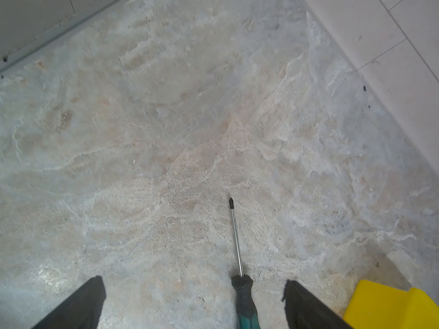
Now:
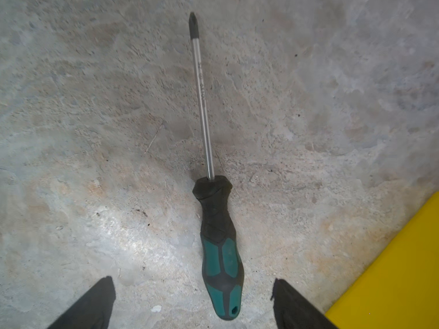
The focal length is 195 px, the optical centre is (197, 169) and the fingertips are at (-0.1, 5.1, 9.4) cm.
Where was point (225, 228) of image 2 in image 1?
[252, 307]
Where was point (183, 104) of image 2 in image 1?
[224, 235]
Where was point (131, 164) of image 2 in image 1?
[198, 269]
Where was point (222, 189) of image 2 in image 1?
[248, 283]
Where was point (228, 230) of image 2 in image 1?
[254, 308]
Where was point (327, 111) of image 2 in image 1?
[293, 236]
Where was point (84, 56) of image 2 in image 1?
[181, 214]
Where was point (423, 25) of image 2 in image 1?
[328, 195]
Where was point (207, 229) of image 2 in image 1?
[242, 308]
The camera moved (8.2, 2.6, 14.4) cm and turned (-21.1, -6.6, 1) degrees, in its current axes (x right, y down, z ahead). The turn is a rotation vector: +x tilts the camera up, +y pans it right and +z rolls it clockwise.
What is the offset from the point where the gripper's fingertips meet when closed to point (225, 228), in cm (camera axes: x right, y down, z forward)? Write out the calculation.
Match in image 1: (252, 307)
Lens distortion: small, but non-square pixels can throw off triangulation
Depth ≈ 13.7 cm
Right of the camera ≈ 2.0 cm
Down from the camera ≈ 3.8 cm
From the fingertips = (right, down, depth) − fingertips = (2.0, 3.8, 13.7) − (-0.1, 5.1, 9.4) = (2.1, -1.3, 4.3) cm
Is that point where the fingertips would close? no
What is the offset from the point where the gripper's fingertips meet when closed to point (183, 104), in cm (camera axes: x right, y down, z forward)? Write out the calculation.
Match in image 1: (224, 235)
Lens distortion: small
Corrected for the turn = (224, 235) rotated by (21.1, 6.6, -1) degrees = (246, 161)
Shift in x = 246 − 183 = 63 px
Pixels from centre = 246 − 197 = 49 px
Depth = (focal length × move right − pixels from centre × move ahead) / shift = (195 × 8.2 − 49 × 14.4) / 63 = (1599 − 705.6) / 63 = 893.4 / 63 = 14.2 cm
Right of the camera ≈ -1.0 cm
Down from the camera ≈ -4.5 cm
From the fingertips = (right, down, depth) − fingertips = (-1.0, -4.5, 14.2) − (-0.1, 5.1, 9.4) = (-0.9, -9.6, 4.8) cm
Is that point where the fingertips would close? no
